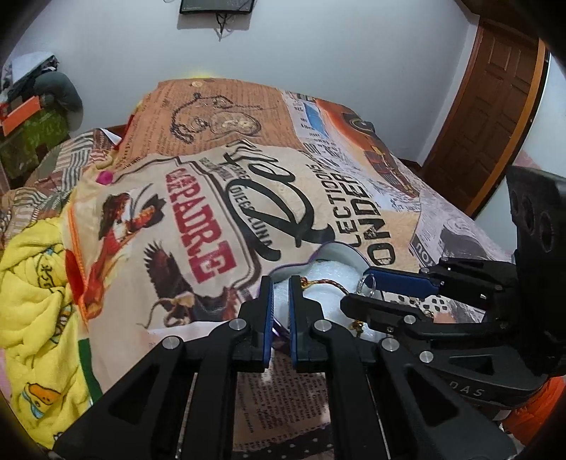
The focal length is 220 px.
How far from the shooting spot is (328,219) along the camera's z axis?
23.7cm

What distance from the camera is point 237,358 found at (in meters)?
0.065

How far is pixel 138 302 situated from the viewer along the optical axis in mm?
152

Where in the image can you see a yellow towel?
(32,283)

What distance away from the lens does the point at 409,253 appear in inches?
9.70

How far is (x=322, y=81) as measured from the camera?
120.0 cm

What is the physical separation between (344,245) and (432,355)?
125 millimetres

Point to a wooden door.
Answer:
[495, 124]

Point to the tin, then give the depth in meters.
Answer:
[340, 248], 0.185 meters

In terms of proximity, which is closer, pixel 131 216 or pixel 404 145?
pixel 131 216

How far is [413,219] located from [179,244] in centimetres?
30.6

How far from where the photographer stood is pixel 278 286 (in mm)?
153

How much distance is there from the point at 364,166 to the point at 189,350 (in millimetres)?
523

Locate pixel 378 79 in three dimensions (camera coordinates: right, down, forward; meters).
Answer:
(0.702, -1.105, 1.225)

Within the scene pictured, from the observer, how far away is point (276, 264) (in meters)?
0.195

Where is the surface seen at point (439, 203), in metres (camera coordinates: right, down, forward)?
(0.351, -0.056, 0.397)

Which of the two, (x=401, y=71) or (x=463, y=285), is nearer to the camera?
(x=463, y=285)

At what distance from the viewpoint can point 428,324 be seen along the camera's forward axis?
3.47 inches

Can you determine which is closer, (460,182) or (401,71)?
(401,71)

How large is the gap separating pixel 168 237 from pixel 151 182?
12.2 cm
